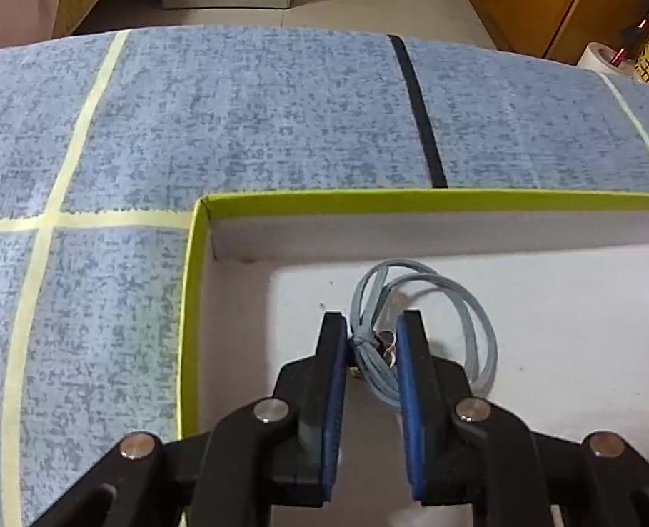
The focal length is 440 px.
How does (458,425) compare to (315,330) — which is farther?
(315,330)

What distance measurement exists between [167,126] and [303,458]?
0.492ft

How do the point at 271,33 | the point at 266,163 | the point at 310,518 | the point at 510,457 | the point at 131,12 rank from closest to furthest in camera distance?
1. the point at 510,457
2. the point at 310,518
3. the point at 266,163
4. the point at 271,33
5. the point at 131,12

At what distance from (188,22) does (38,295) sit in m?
1.15

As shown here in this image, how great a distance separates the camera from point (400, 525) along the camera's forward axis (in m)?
0.11

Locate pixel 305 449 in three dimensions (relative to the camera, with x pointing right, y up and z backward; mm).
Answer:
(-4, -32, -71)

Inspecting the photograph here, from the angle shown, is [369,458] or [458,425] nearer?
[458,425]

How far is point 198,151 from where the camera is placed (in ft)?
0.55

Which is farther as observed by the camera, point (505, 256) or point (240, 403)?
point (505, 256)

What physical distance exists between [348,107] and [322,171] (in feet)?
0.13

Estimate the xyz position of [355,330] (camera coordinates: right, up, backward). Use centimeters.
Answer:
(0.9, -2.0, -13.2)

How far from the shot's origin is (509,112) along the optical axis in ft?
0.66

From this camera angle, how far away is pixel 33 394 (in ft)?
0.37

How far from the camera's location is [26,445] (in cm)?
10.5

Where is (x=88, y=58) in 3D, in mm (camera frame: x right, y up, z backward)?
(-128, 102, -189)

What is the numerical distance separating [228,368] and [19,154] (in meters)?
0.13

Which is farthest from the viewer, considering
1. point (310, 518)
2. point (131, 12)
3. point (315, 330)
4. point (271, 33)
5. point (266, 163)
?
point (131, 12)

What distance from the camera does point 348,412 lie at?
0.410 feet

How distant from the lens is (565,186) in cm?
18.2

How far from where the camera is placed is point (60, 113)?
0.17 m

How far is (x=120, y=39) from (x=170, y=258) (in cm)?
14.2

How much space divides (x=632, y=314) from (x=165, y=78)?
235 millimetres

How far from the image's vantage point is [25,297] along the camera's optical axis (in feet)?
0.42
